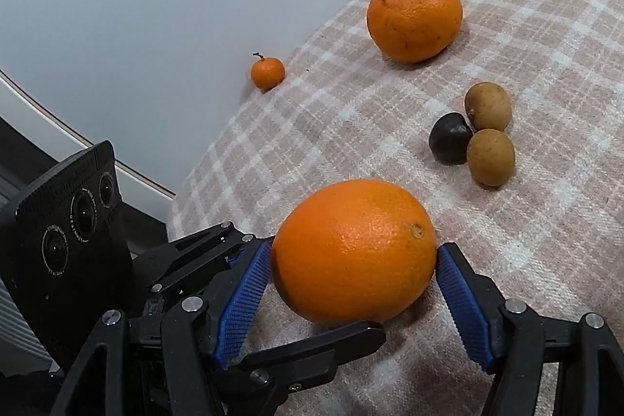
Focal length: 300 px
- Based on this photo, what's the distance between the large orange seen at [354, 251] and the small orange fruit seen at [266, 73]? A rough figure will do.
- Approx. 0.25 meters.
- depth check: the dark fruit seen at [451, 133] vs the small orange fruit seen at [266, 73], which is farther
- The small orange fruit.
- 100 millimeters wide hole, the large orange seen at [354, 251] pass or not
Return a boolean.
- True
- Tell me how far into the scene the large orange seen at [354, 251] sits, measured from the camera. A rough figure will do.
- Approx. 0.09 meters.
